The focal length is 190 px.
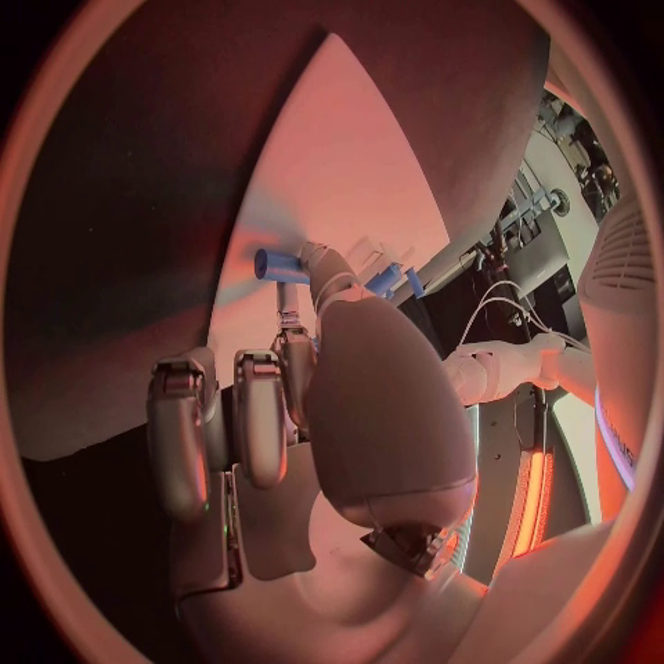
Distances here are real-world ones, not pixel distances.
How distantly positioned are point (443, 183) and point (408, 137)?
8.6 cm

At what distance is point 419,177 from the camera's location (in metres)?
0.115

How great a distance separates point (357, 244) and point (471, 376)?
33.8cm

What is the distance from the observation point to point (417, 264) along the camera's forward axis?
307 mm

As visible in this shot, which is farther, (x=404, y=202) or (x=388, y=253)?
(x=388, y=253)

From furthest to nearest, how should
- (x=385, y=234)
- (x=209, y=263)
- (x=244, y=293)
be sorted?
(x=385, y=234), (x=244, y=293), (x=209, y=263)

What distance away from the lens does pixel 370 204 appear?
0.119m

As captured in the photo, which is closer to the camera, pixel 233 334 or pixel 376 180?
pixel 376 180

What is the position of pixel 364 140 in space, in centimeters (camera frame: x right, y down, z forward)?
(1.9, -7.7, 7.4)

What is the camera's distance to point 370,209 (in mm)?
124

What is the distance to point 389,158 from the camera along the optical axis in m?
0.090

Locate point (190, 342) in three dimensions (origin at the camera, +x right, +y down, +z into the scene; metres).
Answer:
(-0.120, 0.007, 0.138)

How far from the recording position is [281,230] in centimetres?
10.0

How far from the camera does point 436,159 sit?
10.5 centimetres

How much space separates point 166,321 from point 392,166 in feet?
0.562

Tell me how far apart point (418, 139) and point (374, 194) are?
4.3 centimetres

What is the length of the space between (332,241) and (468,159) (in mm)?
152

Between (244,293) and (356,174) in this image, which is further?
(244,293)

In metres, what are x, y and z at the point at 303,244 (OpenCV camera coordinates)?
(-0.016, -0.048, 0.121)

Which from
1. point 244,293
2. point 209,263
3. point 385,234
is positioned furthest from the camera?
point 385,234

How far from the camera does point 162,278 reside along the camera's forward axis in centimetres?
7.6

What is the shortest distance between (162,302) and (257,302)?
7.6 cm

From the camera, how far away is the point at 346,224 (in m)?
0.127
